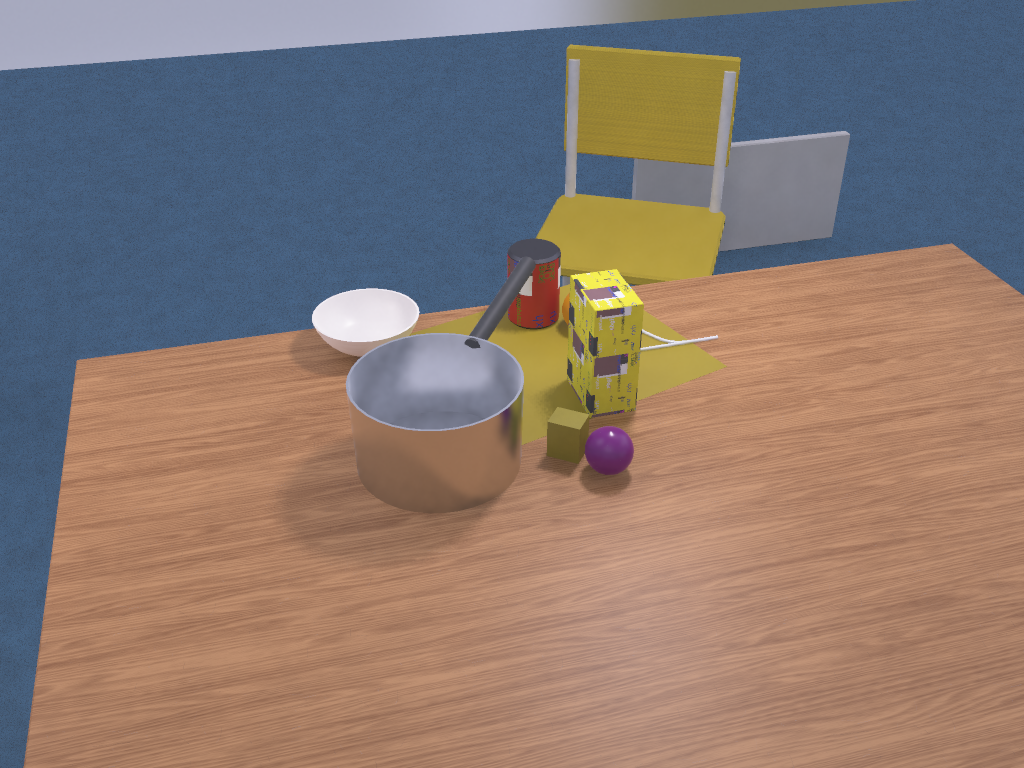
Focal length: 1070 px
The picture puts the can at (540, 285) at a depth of 1.47 m.
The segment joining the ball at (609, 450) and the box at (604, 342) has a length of 0.14 m.
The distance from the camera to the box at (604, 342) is 1.28 m.
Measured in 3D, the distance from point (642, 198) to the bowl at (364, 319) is 2.02 m.
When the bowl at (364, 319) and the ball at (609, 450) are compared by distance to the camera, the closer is the ball.
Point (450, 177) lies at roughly 4.09 m from the camera.
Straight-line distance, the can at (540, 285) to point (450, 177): 2.72 m.
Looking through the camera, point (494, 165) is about 4.19 m away.
